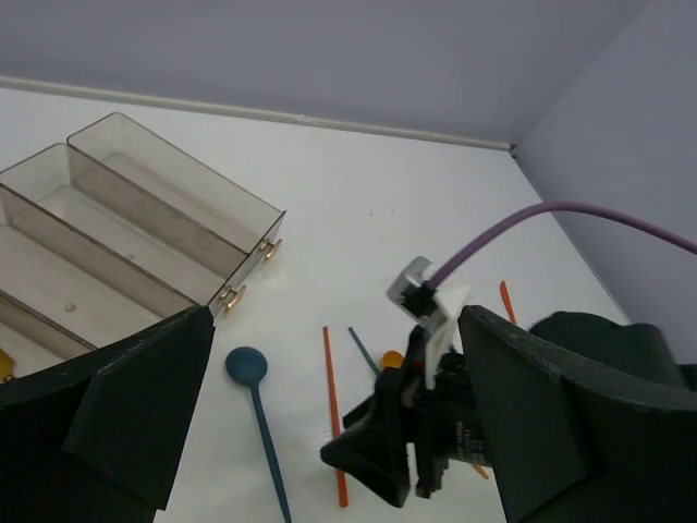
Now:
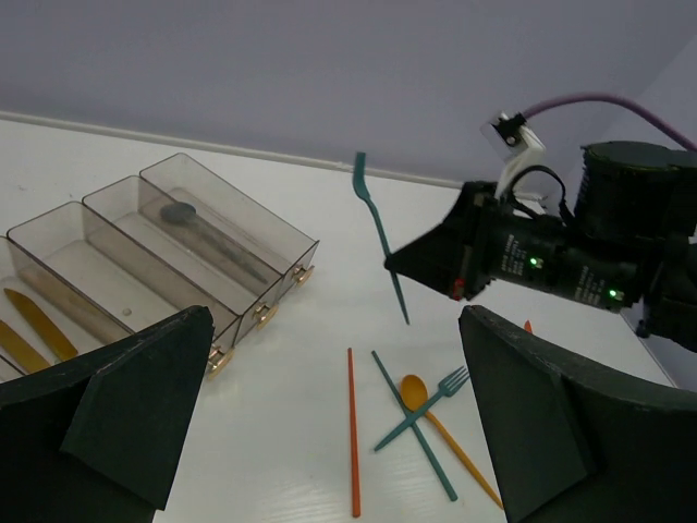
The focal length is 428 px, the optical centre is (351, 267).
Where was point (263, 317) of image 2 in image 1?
[229, 304]
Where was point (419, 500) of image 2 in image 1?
hidden
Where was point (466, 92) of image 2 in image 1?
[438, 33]
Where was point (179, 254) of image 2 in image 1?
[126, 234]
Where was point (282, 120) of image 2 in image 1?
[234, 68]
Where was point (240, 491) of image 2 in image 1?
[220, 498]
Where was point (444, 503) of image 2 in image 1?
hidden
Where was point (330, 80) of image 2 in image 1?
[287, 19]
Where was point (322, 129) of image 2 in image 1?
[280, 77]
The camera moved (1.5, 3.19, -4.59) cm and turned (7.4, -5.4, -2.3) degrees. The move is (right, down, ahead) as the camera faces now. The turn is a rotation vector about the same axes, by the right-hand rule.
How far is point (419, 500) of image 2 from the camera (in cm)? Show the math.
Match in image 1: hidden, so can't triangulate
Depth: about 43.7 cm
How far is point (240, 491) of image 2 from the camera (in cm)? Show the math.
Match in image 1: (220, 498)
Lens distortion: small
Corrected for the turn = (220, 498) rotated by (-7.4, 5.4, 2.3) degrees = (244, 563)
Parallax in y = 563 - 491 = 72 px
Pixels from centre = 563 - 267 = 296 px
Depth = (focal length * move down - pixels from centre * move ahead) / parallax = (428 * 3.19 - 296 * (-4.59)) / 72 = (1365.32 - (-1358.64)) / 72 = 2723.96 / 72 = 37.8 cm
